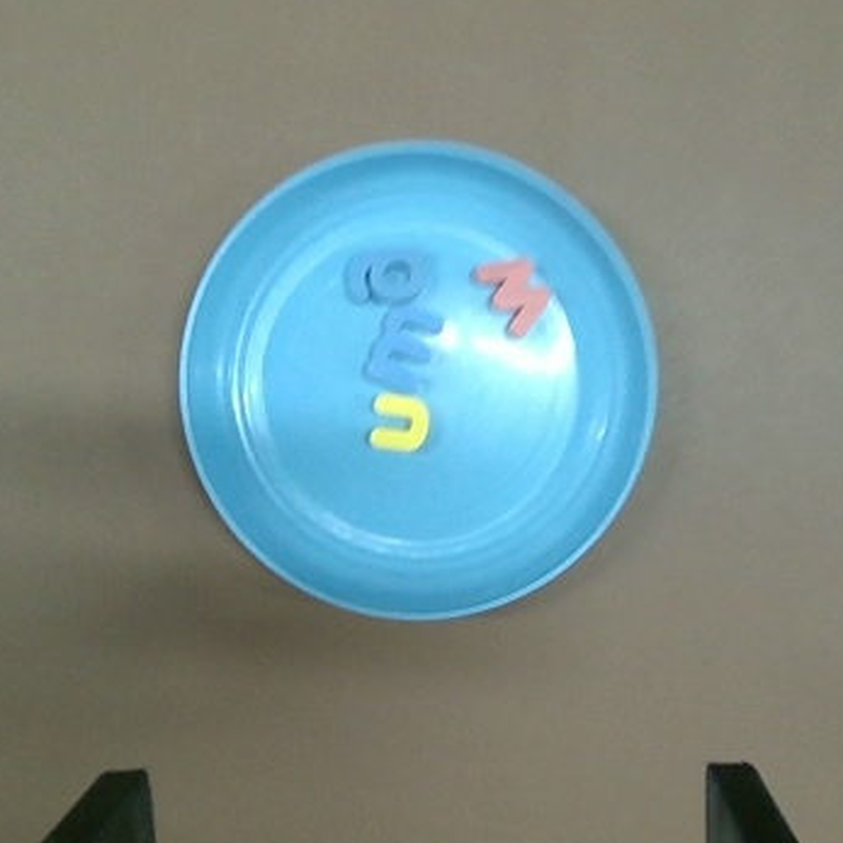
Q: What's the left-right separation from the fingertips to the blue plate at (421, 348)? No need to be exact.
A: Left 2 cm.
Q: vertical offset, wrist-cam image, gripper line to the pink w-shaped letter at (518, 297)
No need to be exact.
A: Up 9 cm.
Q: By how much should the gripper move forward to bring its tips level with the pink w-shaped letter at (518, 297)? No need to be exact.
A: ~25 cm.
Q: If you want to line up with the pink w-shaped letter at (518, 297), is it a left or a right move?
A: Right.
Q: Wrist camera view: which way, up or down, to aim the gripper at the blue plate at (421, 348)?
A: Up.
Q: how much further does the gripper need to advance to be level with the blue plate at (421, 348)
No need to be exact.
A: ~25 cm.
